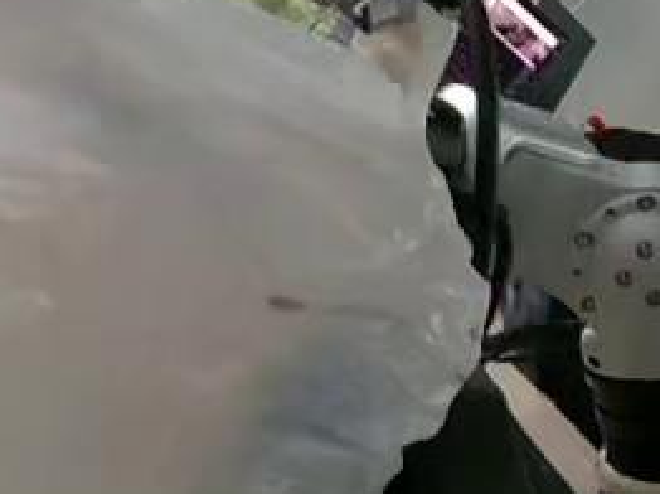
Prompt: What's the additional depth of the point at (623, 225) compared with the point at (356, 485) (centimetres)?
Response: 24.7

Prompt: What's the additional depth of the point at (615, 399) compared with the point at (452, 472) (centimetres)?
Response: 26.6

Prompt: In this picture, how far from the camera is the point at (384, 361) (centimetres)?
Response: 7.3

